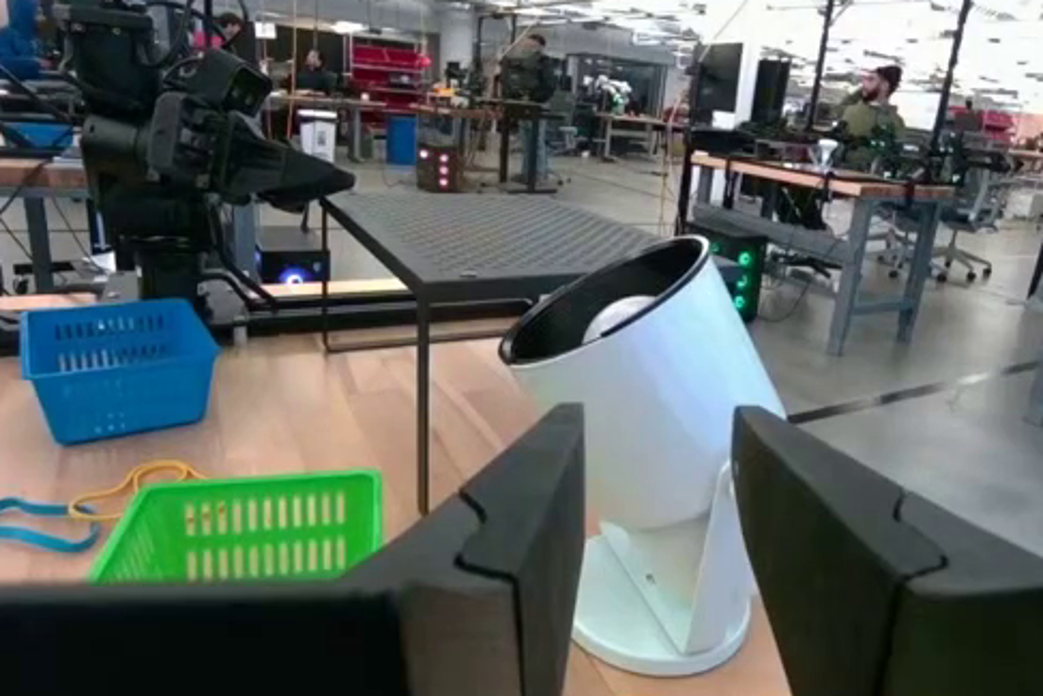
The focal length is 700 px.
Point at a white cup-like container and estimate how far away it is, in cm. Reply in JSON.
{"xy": [638, 450], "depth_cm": 29.1}
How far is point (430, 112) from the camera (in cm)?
489.6
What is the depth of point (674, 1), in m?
4.892
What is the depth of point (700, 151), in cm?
377.1
